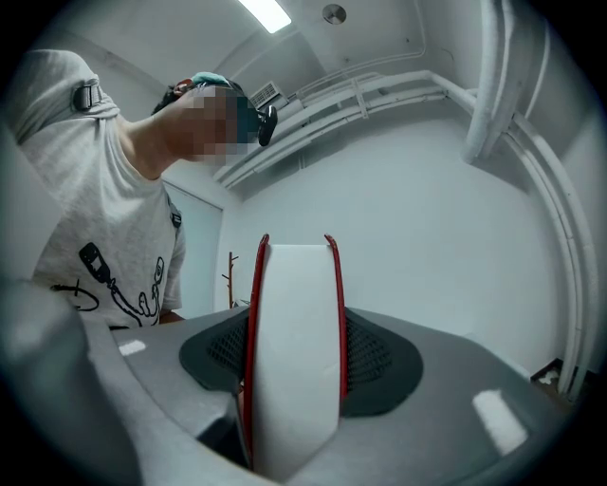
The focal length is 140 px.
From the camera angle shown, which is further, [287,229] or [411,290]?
[287,229]

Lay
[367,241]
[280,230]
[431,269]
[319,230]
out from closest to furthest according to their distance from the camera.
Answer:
1. [431,269]
2. [367,241]
3. [319,230]
4. [280,230]

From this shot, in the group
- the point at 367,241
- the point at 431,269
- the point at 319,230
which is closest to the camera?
the point at 431,269

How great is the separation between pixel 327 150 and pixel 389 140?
765 millimetres

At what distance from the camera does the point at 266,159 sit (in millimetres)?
1683

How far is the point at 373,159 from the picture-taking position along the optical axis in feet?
4.366

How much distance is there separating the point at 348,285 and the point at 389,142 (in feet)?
5.221

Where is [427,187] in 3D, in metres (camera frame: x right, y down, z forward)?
(1.104, -0.470, 0.987)

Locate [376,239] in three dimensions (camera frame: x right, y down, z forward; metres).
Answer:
(0.618, -0.008, 1.126)

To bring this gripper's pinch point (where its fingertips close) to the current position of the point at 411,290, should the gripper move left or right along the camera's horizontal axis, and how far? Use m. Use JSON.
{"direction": "right", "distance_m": 0.808}

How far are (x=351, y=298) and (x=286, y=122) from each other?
186.7cm

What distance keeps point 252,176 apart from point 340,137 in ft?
5.040

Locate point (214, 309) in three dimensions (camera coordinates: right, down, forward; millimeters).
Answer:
(-1009, 799, 1411)

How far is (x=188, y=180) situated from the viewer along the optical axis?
133.4 cm

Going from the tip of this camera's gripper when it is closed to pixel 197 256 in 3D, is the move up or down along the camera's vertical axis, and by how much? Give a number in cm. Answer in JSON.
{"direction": "down", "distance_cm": 12.3}

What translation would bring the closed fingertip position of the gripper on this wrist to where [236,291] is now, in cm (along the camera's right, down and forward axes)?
(-86.4, 62.6, 164.1)

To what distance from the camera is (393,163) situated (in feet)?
3.970

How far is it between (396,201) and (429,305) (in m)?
0.878

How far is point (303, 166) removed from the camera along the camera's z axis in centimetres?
179.3

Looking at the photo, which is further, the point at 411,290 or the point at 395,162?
the point at 395,162

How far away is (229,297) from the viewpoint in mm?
1591

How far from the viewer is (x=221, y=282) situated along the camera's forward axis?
5.115 ft

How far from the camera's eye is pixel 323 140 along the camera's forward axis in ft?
5.791

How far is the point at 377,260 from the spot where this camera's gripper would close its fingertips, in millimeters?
1152

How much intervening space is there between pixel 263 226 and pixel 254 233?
6.69 inches

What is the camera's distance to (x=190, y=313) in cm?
116.7

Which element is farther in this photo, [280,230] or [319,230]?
[280,230]
